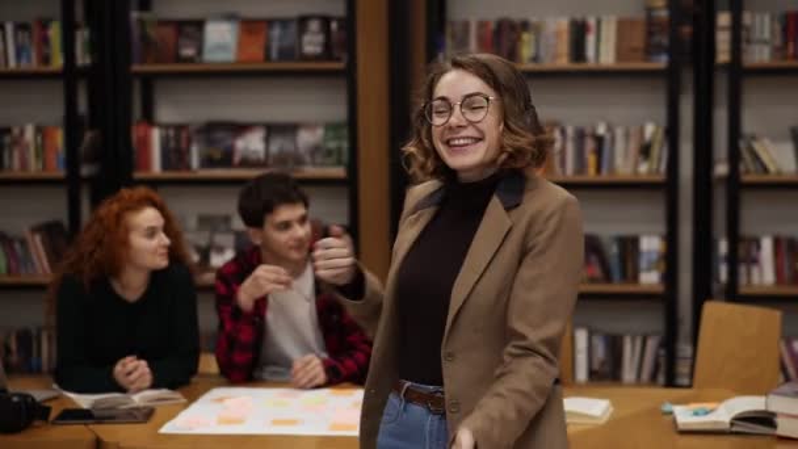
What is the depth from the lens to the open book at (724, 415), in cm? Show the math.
Edge pixels: (672, 415), (774, 415)
Actual size across the line of sight ≈ 23.3 cm
Apparent size = 774 - 672 = 102 px
Focal length ≈ 1150 px
Depth = focal length · actual size / apparent size = 1150 · 23.3 / 102 = 262.7 cm
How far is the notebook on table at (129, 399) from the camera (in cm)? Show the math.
Edge pixels: (67, 397), (186, 399)
Actual size across the line of sight ≈ 30.4 cm
Apparent size = √((186 - 67)² + (399 - 397)²) = 119 px
Depth = focal length · actual size / apparent size = 1150 · 30.4 / 119 = 293.8 cm
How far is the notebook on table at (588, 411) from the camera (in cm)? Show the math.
Edge pixels: (563, 407), (613, 410)
Actual size across the line of sight ≈ 11.9 cm
Apparent size = √((613 - 563)² + (410 - 407)²) = 50 px
Depth = focal length · actual size / apparent size = 1150 · 11.9 / 50 = 273.7 cm
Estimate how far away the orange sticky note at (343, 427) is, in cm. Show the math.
Edge pixels: (328, 425), (358, 428)
Actual size across the line of sight ≈ 6.8 cm
Apparent size = √((358 - 328)² + (428 - 425)²) = 30 px
Depth = focal length · actual size / apparent size = 1150 · 6.8 / 30 = 260.7 cm
